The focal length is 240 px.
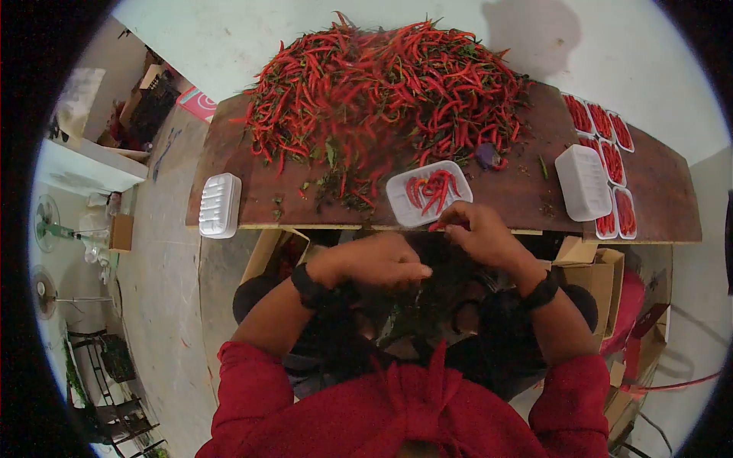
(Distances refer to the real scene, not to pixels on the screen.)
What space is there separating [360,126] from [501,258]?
1.085 feet

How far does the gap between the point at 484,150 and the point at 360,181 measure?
0.776ft

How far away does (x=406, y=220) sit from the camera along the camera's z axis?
1.267 feet

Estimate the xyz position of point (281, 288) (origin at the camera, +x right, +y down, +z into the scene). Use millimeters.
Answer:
(-140, 61, 284)

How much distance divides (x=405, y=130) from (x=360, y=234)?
0.210m

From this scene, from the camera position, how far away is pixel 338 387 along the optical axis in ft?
1.032

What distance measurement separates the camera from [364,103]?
37.1cm

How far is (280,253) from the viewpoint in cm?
65.0

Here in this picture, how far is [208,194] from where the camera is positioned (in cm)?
38.4

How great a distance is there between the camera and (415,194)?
391mm

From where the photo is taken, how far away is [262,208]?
1.391 ft

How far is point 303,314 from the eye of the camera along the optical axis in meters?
0.290

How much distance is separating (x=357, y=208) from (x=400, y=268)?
0.164 meters

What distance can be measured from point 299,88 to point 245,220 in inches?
11.26

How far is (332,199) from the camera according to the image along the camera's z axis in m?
0.409

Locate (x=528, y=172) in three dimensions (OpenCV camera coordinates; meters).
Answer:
(0.276, -0.138, 0.386)

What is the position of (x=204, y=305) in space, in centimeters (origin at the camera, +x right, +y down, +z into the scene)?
(-75.5, 26.1, 72.2)
